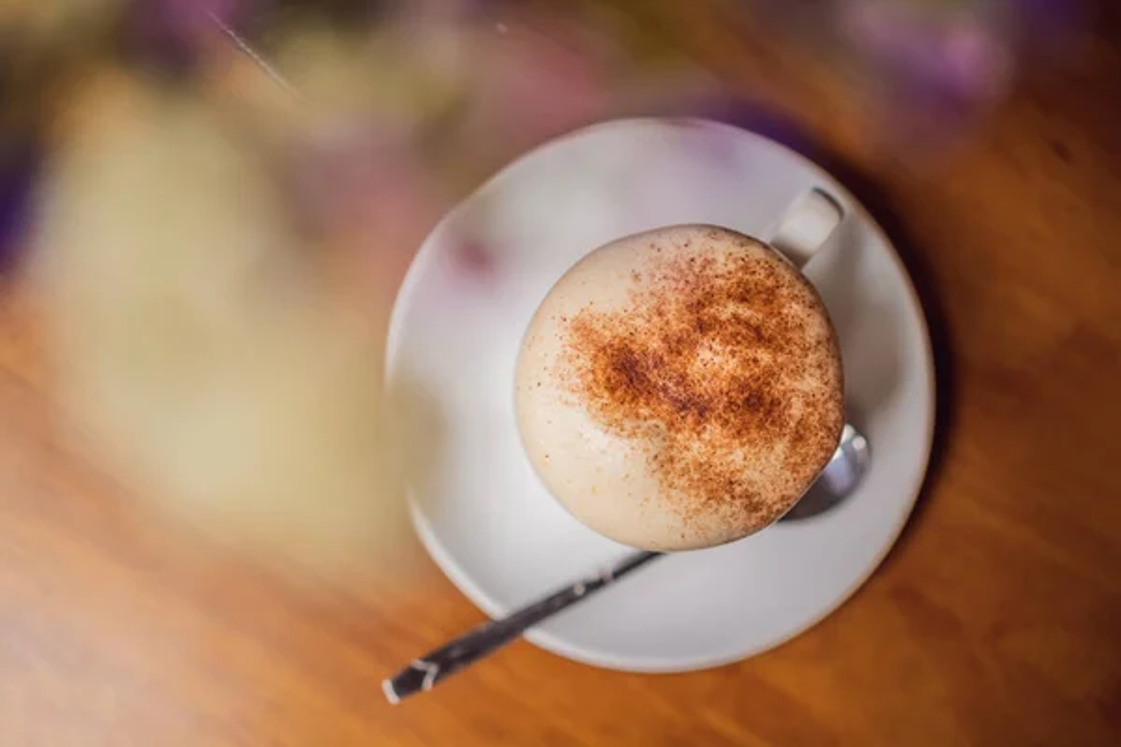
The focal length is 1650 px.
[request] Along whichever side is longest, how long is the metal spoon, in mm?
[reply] roughly 145 mm
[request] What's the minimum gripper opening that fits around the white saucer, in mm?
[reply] roughly 149 mm
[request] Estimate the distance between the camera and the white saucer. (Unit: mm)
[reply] roughly 448 mm
